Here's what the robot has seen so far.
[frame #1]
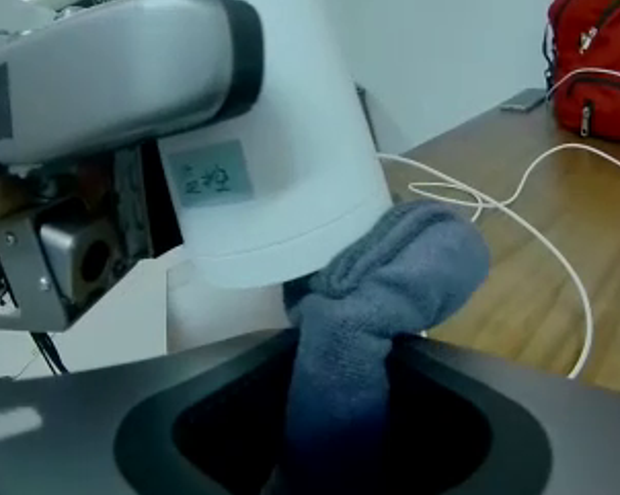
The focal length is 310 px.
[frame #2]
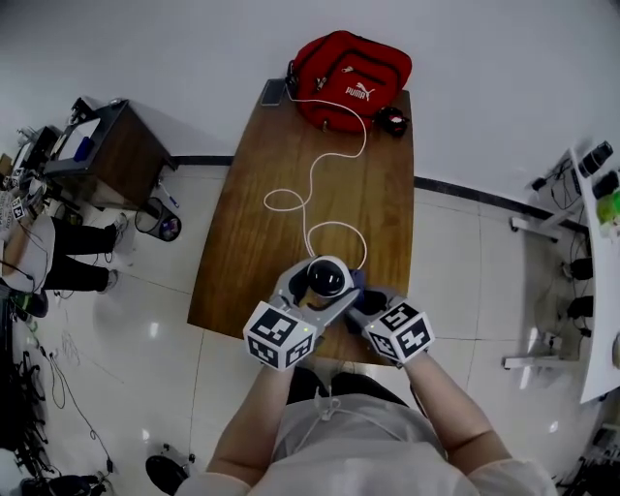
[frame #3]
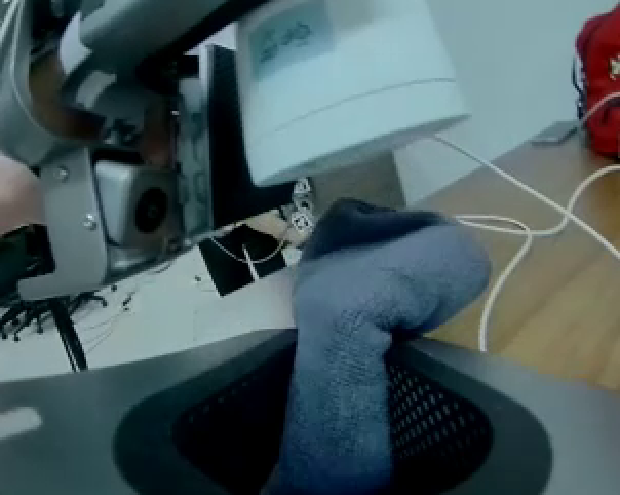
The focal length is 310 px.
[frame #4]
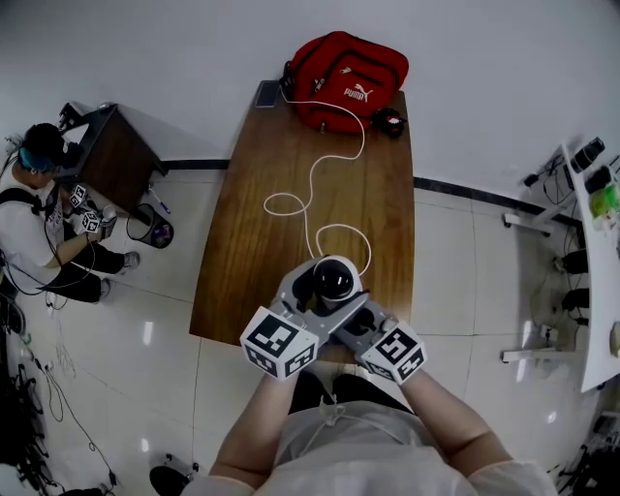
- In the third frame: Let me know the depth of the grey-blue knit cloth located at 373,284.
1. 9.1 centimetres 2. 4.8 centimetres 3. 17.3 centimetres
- 1.
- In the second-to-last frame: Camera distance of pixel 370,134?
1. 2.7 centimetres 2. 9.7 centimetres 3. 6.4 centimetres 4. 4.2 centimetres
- 3.
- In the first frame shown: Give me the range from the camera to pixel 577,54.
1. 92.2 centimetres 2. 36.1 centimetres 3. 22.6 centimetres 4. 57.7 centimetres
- 2.
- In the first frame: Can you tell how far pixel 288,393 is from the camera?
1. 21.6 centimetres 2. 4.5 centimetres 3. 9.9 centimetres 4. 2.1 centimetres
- 3.
